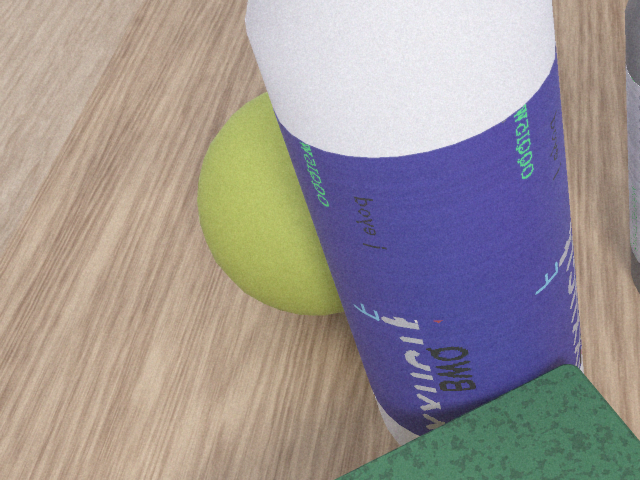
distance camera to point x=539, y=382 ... 23.6 cm.
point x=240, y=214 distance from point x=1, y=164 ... 180.8 cm.
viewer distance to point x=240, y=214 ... 28.1 cm.
